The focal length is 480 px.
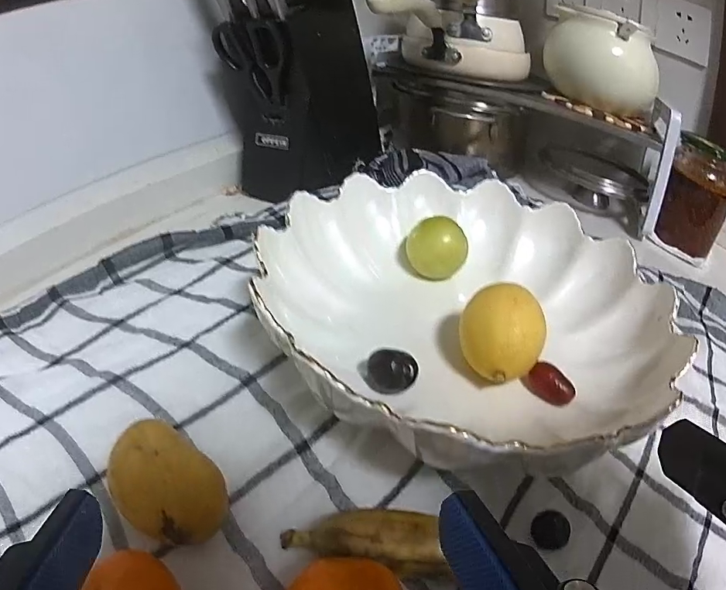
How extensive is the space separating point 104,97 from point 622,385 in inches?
18.93

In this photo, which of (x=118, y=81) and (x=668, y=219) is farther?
(x=668, y=219)

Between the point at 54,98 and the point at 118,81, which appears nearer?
the point at 54,98

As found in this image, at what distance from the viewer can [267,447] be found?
0.240m

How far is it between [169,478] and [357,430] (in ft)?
0.362

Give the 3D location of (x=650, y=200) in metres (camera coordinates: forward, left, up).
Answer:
(0.492, -0.350, 0.124)

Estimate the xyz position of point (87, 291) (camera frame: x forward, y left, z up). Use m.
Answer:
(0.343, 0.223, 0.009)

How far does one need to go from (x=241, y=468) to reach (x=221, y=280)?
18.3cm

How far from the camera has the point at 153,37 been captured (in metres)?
0.388

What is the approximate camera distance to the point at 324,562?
0.517 ft

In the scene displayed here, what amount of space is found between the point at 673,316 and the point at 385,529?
0.237 m

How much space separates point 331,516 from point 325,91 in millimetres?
396

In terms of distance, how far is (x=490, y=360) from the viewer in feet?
0.867

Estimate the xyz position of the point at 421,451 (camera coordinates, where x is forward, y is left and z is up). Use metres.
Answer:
(0.199, -0.027, -0.067)

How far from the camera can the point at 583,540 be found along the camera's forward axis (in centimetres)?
20.5

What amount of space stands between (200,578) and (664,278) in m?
0.482

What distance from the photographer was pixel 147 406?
0.256 meters

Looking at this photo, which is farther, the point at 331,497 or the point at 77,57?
the point at 77,57

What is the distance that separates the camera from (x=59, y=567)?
6.6 cm

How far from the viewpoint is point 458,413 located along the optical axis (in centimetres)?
26.3

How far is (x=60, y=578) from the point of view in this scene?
0.065 meters

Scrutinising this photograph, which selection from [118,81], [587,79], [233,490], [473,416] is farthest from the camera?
[587,79]

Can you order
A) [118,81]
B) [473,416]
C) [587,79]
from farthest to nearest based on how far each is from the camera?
[587,79] → [118,81] → [473,416]
